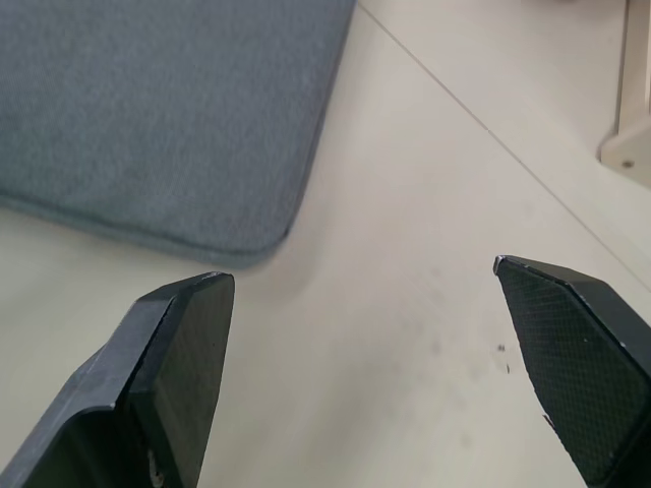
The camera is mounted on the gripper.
- What's the distance from my viewpoint to pixel (254, 247), in centimetres? Format: JSON
- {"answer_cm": 16.6}
- Tell me the distance between the camera and pixel (176, 211). Use centimetres. Format: JSON
- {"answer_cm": 15.7}
- Give me the depth of pixel (156, 240). Use centimetres. Format: JSON
- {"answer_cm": 15.5}
- Give the depth of pixel (171, 108) relative to the camera. Use centimetres. Format: JSON
- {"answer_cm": 16.8}
- Compute the depth of pixel (453, 96) in camera coordinates. Use centimetres. Format: JSON
- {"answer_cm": 27.9}
